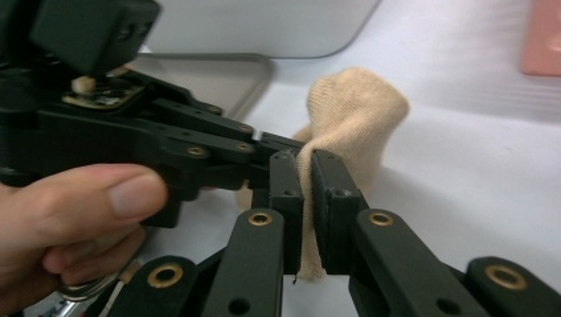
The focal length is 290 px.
Is the spot at pixel <171, 156> nearer to the camera than the spot at pixel <482, 99>, or the other way round?
[A] the spot at pixel <482, 99> [B] the spot at pixel <171, 156>
Answer: [B]
I'd like to know the distance between the spot at pixel <541, 79> and the spot at pixel <94, 144>.
[A] 10.1 cm [B] 21.4 cm
Answer: [B]
Is the spot at pixel <94, 144> nearer the camera than the spot at pixel <327, 237>, or is it the reverse?
[A] the spot at pixel <94, 144> [B] the spot at pixel <327, 237>
Answer: [B]
